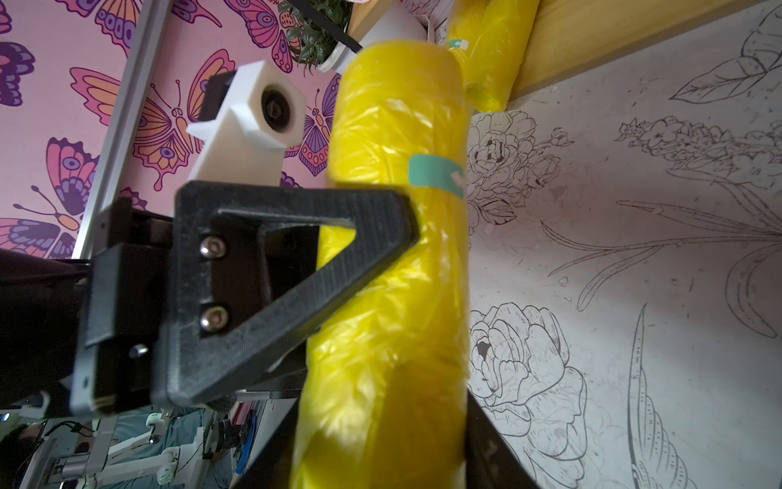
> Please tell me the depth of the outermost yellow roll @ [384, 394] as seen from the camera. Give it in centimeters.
The outermost yellow roll @ [384, 394] sits about 6.6 cm away.
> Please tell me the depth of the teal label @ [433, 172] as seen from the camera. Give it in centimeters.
The teal label @ [433, 172] sits about 8.1 cm away.
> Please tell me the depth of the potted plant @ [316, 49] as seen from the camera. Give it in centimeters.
The potted plant @ [316, 49] sits about 41.4 cm away.
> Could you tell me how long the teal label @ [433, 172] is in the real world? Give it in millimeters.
I'd guess 19 mm.
